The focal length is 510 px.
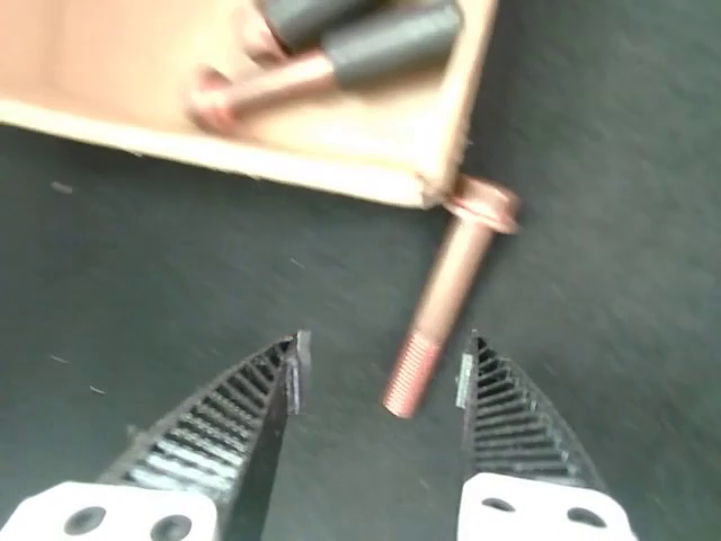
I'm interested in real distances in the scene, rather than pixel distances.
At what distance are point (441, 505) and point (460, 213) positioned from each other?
0.099m

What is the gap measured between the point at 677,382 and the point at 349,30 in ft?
0.421

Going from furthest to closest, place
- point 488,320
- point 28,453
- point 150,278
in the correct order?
point 28,453
point 150,278
point 488,320

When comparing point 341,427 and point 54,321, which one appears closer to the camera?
point 341,427

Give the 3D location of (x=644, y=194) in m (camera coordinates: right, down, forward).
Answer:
(0.071, -0.019, 0.127)

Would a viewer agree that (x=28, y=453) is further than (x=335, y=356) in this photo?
Yes

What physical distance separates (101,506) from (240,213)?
0.357 feet

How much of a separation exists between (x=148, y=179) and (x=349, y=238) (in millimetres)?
76

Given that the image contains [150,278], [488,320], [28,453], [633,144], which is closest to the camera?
[633,144]

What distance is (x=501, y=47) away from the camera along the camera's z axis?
129mm

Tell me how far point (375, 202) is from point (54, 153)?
4.96 inches

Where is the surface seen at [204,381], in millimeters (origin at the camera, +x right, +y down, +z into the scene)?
(-59, 42, 192)

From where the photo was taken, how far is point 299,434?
184 millimetres

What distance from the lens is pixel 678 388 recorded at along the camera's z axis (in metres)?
0.136

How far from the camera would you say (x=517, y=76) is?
0.423 feet

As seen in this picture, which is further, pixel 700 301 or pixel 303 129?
pixel 303 129

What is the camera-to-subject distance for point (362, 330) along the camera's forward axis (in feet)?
0.537

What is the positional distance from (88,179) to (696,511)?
0.223 m

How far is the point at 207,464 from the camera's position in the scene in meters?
0.083

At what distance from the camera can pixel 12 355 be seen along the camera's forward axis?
0.225m

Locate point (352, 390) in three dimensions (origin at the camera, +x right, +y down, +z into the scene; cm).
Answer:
(-0.3, 4.1, 17.1)

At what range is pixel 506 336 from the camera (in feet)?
0.487

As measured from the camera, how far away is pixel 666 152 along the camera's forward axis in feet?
0.404
